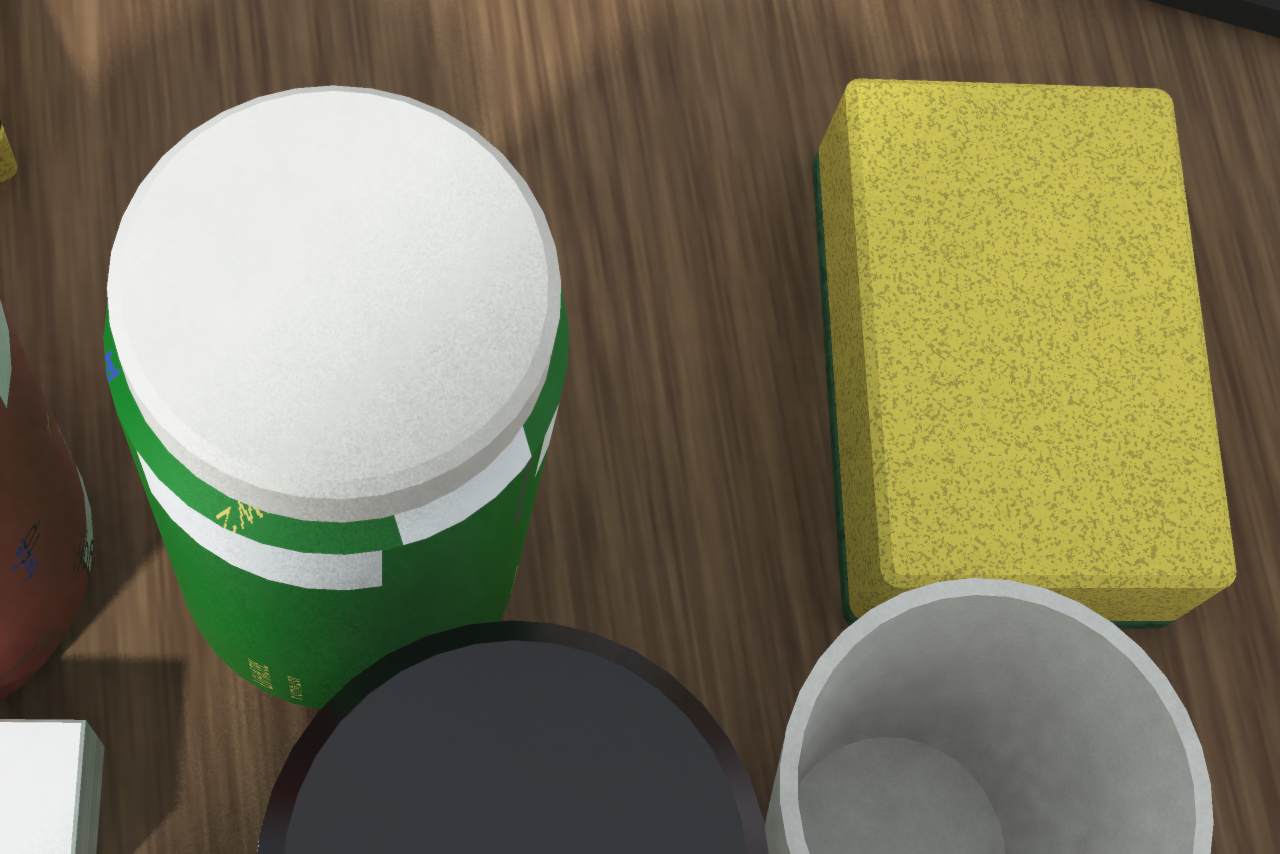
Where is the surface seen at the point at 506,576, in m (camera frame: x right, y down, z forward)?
(-0.024, 0.027, 0.361)

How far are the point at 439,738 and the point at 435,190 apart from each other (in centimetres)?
7.9

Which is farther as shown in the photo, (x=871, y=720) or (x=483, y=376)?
(x=871, y=720)

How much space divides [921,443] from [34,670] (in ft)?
0.583

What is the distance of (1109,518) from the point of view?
1.282 feet

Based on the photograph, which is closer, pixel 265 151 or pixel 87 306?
pixel 265 151

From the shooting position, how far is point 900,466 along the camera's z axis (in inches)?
15.31

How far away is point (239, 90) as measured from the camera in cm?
43.9

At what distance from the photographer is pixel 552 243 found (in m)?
0.285

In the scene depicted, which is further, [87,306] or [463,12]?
[463,12]

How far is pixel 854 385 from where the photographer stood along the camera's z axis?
1.333 ft

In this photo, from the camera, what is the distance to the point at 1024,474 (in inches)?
15.42

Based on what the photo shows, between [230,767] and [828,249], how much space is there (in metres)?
0.166

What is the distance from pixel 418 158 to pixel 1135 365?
17.8 cm

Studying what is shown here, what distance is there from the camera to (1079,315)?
40.5 cm

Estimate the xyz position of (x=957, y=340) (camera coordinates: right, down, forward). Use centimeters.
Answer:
(6.4, -1.7, 39.9)

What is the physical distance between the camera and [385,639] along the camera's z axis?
0.338 m
